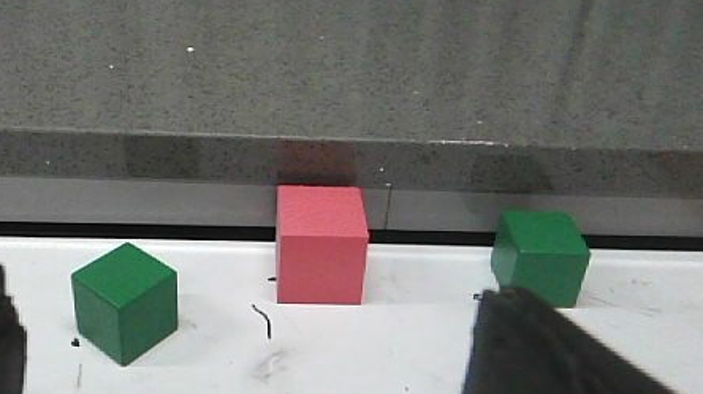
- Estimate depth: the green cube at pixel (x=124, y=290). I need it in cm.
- ~47.3 cm
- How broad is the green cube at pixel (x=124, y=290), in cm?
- ~7.2 cm
